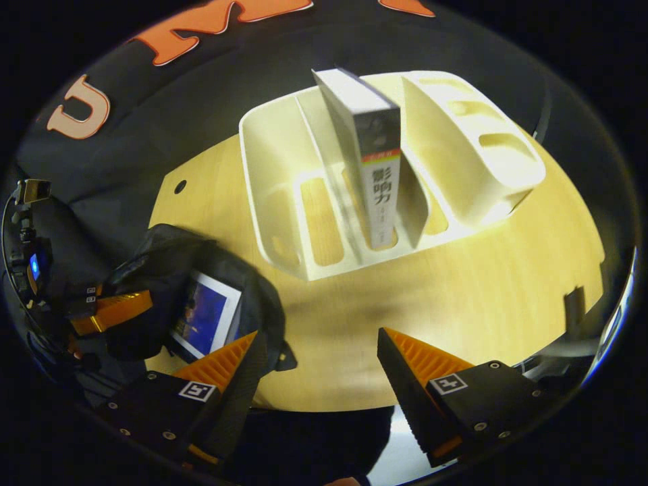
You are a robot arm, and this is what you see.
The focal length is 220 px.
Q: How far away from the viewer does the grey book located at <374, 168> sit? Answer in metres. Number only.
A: 0.141
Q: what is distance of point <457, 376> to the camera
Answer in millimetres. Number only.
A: 63
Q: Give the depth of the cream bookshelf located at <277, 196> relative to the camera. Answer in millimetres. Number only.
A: 302
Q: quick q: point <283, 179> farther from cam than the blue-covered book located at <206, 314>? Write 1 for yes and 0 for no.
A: 1
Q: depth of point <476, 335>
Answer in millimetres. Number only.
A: 210
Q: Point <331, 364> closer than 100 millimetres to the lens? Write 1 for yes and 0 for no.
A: 0
